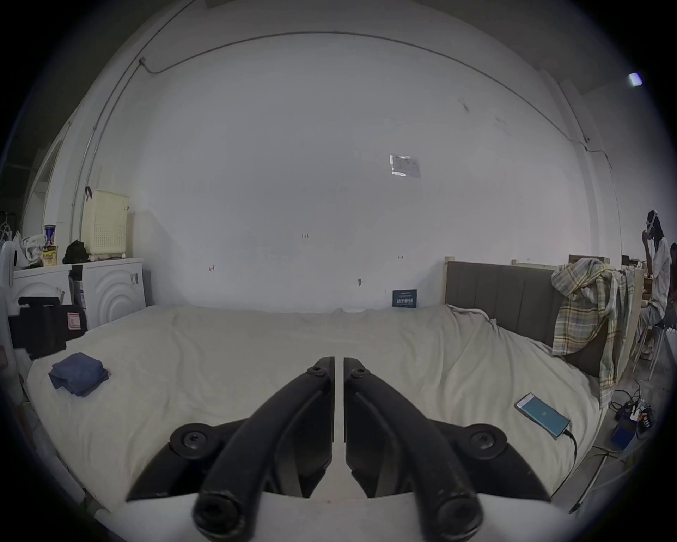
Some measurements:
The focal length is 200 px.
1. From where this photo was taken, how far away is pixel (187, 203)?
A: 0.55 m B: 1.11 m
B
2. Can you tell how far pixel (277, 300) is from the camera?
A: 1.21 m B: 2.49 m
A
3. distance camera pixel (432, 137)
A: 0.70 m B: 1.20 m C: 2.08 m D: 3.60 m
B
